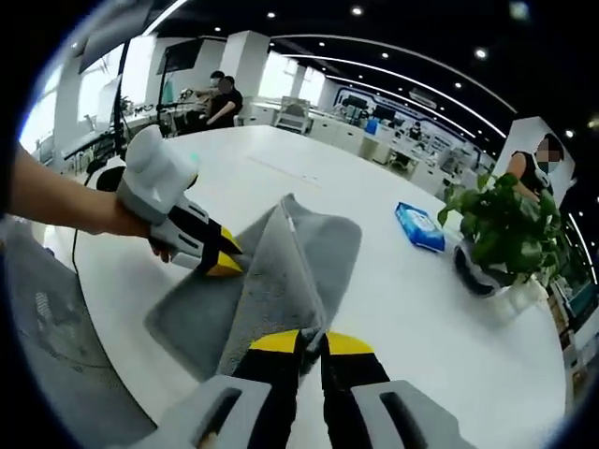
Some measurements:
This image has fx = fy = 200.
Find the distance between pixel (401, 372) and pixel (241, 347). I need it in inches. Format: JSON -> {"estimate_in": 8}
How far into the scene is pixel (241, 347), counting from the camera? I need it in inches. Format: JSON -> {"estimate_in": 6}
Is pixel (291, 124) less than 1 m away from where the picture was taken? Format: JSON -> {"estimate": false}
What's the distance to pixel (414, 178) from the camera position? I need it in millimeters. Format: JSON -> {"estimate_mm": 2389}
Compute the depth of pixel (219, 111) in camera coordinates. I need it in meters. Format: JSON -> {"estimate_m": 1.75}
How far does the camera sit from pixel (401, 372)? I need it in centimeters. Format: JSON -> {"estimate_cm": 19}
